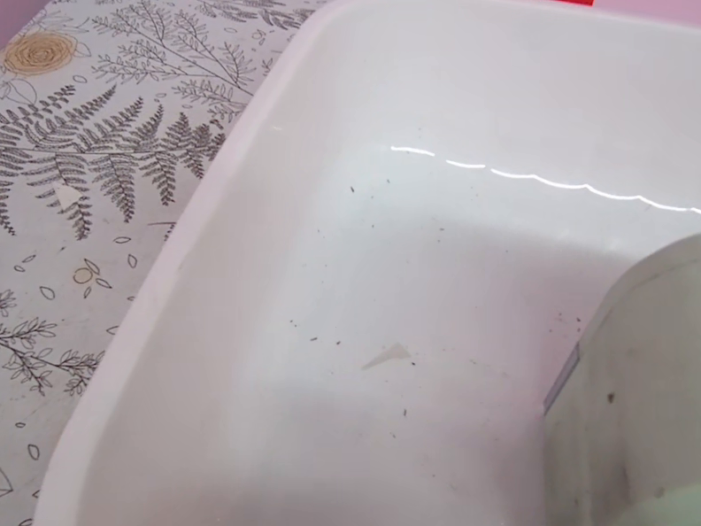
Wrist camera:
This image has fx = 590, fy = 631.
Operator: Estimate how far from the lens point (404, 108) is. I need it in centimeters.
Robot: 25.1 centimeters
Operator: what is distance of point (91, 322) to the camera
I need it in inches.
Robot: 8.7 inches
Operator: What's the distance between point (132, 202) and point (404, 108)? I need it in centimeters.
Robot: 12.6 centimeters
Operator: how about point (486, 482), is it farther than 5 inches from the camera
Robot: Yes
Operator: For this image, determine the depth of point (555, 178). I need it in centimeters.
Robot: 25.4 centimeters
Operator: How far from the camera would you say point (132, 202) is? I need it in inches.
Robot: 10.3 inches
